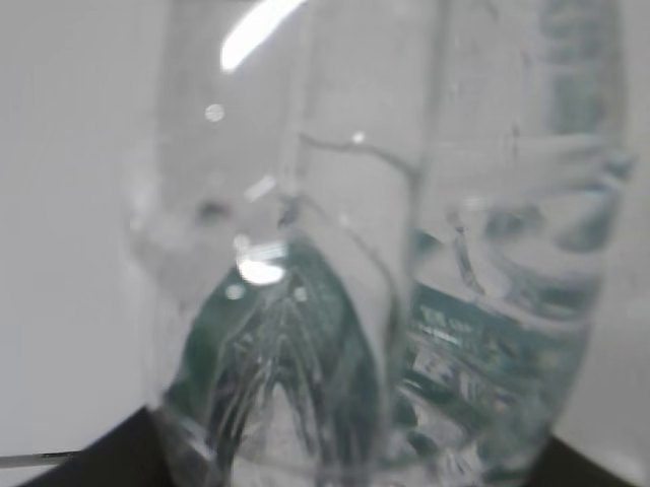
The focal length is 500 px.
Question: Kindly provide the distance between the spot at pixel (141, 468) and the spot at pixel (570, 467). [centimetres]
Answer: 5.9 cm

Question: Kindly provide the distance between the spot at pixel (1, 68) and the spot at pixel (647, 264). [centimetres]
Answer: 32.1 cm

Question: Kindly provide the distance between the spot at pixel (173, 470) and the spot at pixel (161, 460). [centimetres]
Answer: 0.3 cm

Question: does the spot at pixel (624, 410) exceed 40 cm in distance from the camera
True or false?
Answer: False

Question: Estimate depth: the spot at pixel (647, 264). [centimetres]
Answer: 17.0 cm

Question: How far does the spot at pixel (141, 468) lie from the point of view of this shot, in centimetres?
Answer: 6.8 cm

